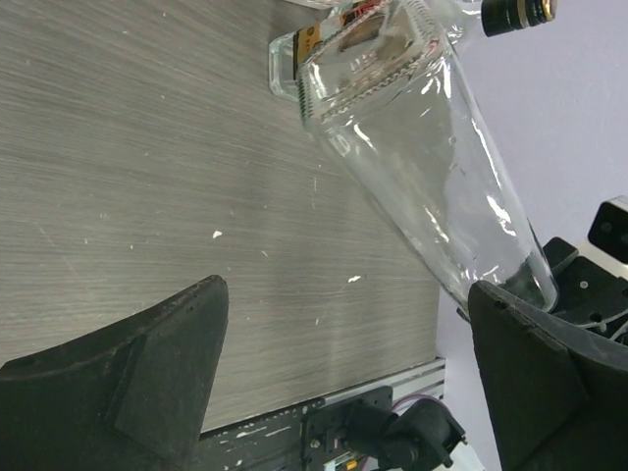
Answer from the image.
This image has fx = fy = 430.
To bring the tool in line with the bottle at x=433, y=169, nudge it right.
Depth-wise, along the approach, the bottle at x=433, y=169 lies in front of the fingers by 6.5 cm.
